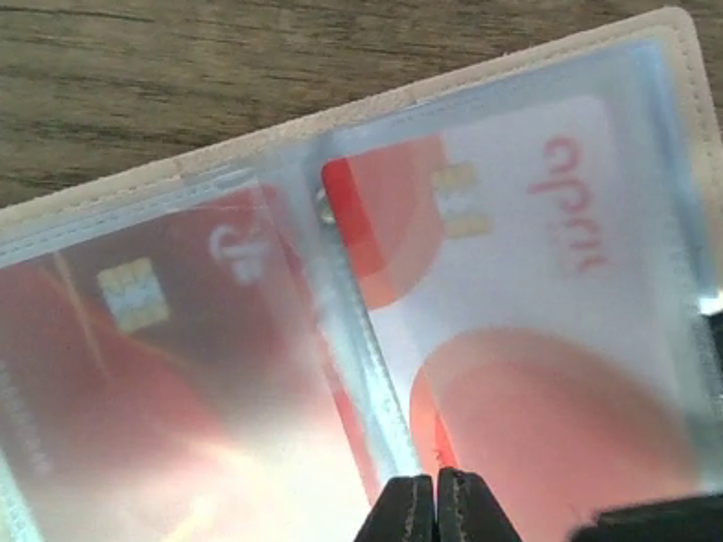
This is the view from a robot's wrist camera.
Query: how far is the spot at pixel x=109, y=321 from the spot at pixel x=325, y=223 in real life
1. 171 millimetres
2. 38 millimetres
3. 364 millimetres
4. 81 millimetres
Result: 2
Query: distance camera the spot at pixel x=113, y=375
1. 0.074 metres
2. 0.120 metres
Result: 2
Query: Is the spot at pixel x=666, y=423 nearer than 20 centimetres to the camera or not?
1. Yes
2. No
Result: 1
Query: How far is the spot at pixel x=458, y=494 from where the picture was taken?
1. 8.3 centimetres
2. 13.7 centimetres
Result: 1
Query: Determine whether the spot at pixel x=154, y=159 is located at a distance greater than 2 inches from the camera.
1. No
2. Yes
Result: 2
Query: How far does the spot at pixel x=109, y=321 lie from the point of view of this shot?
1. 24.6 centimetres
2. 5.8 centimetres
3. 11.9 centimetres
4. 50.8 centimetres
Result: 3
